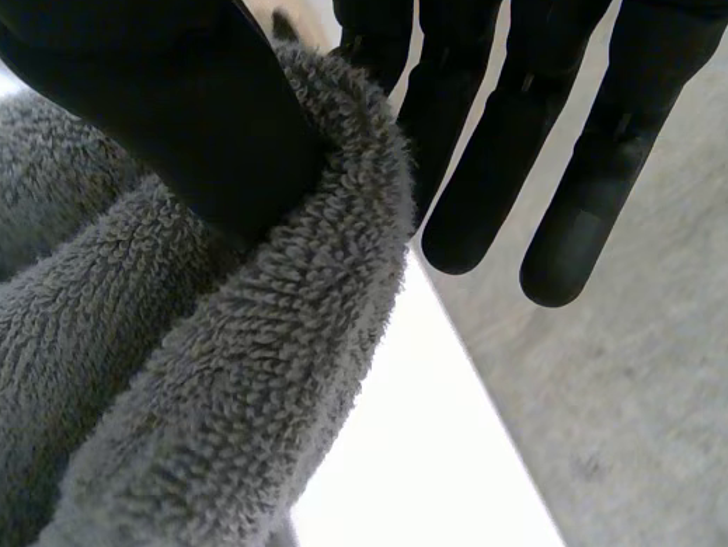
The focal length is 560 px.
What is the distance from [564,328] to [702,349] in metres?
0.15

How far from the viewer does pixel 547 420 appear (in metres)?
0.67

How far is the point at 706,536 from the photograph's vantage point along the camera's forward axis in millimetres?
553

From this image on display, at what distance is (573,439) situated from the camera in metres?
0.65

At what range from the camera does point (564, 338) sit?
0.68 m

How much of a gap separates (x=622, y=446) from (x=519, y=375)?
0.15 metres

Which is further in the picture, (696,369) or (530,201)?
(530,201)

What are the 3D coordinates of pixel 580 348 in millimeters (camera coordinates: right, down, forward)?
(265, 92, 665)

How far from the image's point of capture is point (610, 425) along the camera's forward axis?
2.061ft

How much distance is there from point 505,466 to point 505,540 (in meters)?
0.12

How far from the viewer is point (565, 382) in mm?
668

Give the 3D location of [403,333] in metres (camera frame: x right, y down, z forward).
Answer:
(0.045, 0.068, 0.628)

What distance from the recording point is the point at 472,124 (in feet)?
2.70

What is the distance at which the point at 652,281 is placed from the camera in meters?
0.63

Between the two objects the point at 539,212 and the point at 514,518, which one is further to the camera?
the point at 539,212

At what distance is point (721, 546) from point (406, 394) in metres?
0.36

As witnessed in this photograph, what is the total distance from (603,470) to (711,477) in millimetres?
110

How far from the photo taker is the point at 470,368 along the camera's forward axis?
729mm

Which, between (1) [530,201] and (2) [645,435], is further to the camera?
(1) [530,201]

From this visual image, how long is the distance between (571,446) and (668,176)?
13.47 inches

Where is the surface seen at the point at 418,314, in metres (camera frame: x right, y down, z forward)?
(0.070, 0.053, 0.699)
